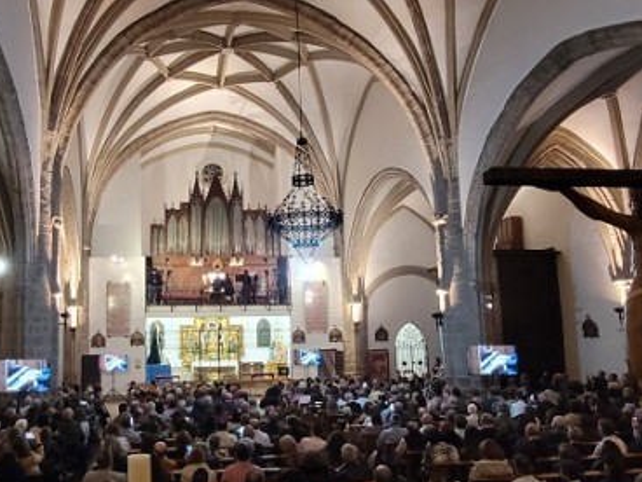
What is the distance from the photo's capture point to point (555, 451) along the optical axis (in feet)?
22.5

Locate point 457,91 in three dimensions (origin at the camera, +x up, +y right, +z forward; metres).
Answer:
(3.04, 2.79, 13.95)

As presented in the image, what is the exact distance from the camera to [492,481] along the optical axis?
549 cm

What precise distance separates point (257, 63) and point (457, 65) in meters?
7.24

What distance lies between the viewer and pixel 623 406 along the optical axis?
9777mm

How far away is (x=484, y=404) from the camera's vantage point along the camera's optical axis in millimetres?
11386

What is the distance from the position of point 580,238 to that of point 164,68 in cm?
1281

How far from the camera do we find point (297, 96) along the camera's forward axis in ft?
66.9

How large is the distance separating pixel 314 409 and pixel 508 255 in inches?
406

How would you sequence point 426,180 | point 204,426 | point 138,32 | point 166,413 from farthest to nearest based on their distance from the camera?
1. point 426,180
2. point 138,32
3. point 166,413
4. point 204,426

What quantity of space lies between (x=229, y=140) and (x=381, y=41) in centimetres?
1112

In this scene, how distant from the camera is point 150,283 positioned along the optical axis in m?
22.6

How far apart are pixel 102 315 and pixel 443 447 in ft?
56.6

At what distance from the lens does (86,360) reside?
20.7 metres

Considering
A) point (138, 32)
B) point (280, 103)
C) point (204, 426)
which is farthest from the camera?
point (280, 103)

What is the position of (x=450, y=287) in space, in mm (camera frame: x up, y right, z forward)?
(-1008, 2779, 14378)

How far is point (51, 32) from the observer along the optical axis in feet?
39.6

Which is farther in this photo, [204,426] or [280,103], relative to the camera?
[280,103]

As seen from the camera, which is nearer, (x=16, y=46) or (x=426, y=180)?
(x=16, y=46)

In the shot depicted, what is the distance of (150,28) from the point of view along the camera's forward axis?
1442 cm

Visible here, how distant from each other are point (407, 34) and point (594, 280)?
366 inches

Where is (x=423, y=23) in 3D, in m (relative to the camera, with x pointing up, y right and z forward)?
(4.35, 2.03, 13.70)
